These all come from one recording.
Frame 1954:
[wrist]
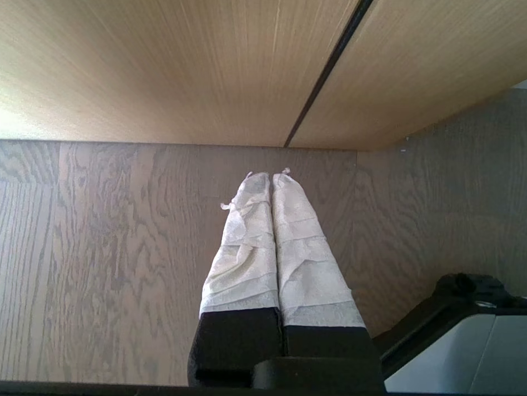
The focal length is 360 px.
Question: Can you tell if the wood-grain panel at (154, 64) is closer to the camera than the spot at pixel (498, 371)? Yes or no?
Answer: Yes.

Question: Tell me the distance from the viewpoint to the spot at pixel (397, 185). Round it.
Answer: 63 centimeters from the camera.

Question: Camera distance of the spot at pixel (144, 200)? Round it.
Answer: About 61 centimeters from the camera.

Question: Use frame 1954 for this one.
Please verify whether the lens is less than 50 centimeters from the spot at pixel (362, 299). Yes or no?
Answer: No.

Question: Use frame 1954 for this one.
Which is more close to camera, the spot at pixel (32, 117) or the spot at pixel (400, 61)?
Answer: The closer one is the spot at pixel (400, 61).

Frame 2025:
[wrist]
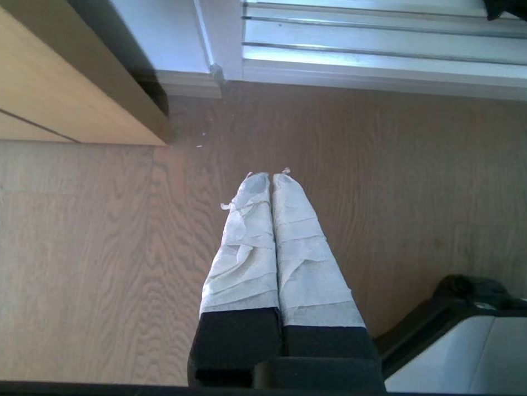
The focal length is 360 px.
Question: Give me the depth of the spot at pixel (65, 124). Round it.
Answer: Depth: 45 centimeters.

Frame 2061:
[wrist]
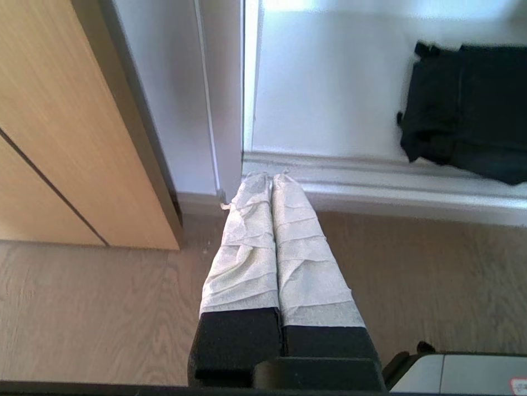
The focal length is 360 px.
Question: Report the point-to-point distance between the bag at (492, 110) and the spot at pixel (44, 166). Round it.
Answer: Close to 80 centimeters.

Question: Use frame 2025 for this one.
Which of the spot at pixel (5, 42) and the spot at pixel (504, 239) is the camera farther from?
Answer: The spot at pixel (504, 239) lies farther out.

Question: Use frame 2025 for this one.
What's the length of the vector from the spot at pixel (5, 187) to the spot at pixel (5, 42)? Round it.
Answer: That's roughly 48 centimeters.

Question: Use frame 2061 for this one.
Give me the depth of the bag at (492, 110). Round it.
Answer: Looks like 75 centimeters.

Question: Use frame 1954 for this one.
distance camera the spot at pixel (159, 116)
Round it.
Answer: Somewhere near 43 centimeters.

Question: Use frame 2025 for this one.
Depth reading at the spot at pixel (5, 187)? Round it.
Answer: Roughly 59 centimeters.

